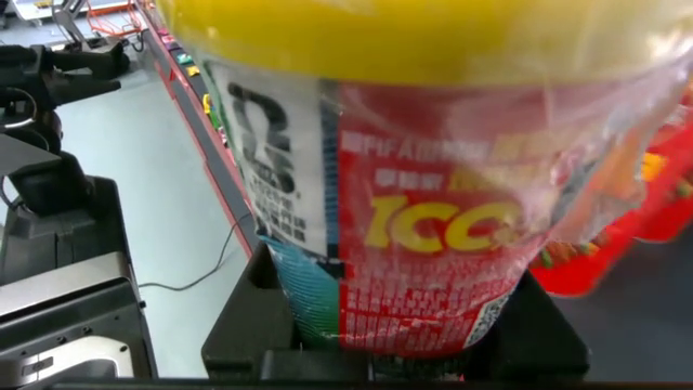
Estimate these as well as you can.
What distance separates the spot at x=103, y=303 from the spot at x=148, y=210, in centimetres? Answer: 138.1
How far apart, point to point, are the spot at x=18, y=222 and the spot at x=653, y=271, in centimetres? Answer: 76.2
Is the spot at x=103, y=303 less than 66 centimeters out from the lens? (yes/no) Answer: Yes
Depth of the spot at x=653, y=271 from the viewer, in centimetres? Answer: 31.1
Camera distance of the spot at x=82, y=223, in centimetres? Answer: 50.7
